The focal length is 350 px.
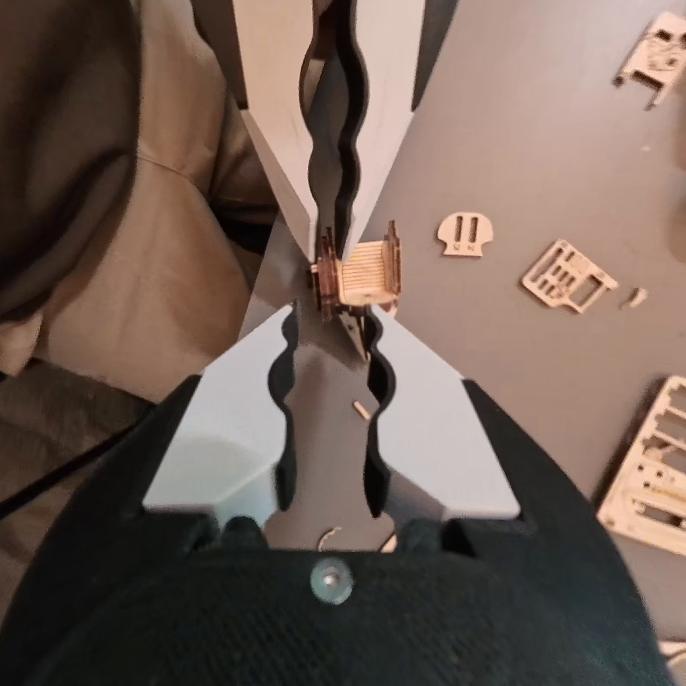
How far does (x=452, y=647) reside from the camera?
0.045 m

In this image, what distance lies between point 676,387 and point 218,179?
372mm

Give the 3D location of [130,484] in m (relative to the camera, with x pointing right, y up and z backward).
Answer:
(-0.040, -0.027, -0.066)

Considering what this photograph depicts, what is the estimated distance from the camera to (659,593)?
8.25 inches

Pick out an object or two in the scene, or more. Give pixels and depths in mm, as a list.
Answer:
- cut-out sheets (681, 476): 191 mm
- tiny peg (360, 409): 210 mm
- model (368, 276): 173 mm

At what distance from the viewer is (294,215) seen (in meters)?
0.144

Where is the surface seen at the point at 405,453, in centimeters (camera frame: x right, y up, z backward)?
(1.3, -2.3, -7.4)

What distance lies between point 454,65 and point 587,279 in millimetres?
127

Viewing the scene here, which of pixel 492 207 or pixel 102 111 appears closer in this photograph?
pixel 492 207

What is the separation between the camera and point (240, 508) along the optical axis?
2.58 inches

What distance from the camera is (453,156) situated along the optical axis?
181 mm

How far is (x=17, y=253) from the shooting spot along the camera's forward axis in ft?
0.798

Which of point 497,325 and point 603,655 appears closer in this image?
point 603,655

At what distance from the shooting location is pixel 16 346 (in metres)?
0.307

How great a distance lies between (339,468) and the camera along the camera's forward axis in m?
0.220

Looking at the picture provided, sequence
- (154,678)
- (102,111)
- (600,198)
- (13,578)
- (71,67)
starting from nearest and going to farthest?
(154,678)
(600,198)
(71,67)
(102,111)
(13,578)

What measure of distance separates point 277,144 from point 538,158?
0.436 feet

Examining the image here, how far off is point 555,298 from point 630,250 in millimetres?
41
